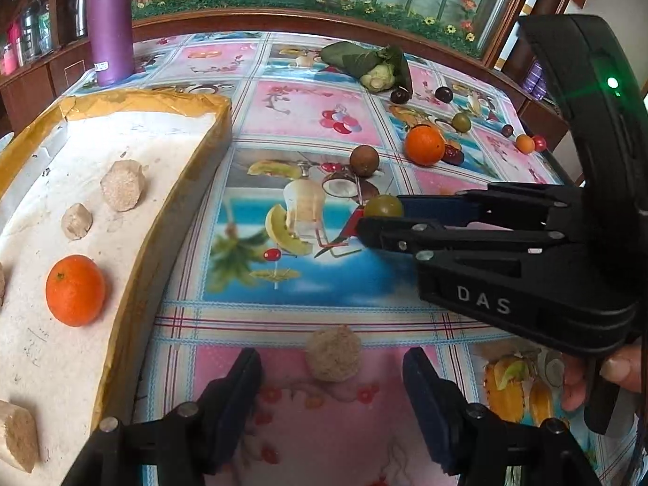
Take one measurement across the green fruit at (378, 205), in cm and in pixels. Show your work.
True size ~ 2.3 cm
Endpoints: (365, 205), (402, 205)
Size in the image = 402 - 365 = 37 px
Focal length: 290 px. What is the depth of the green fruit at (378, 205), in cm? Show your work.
Depth = focal length * true size / size in the image = 290 * 2.3 / 37 = 18.0 cm
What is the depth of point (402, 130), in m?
0.264
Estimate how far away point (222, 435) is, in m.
0.065
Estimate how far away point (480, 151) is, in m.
0.292
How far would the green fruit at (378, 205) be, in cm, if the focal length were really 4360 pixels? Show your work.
Depth = focal length * true size / size in the image = 4360 * 2.3 / 37 = 271.0 cm
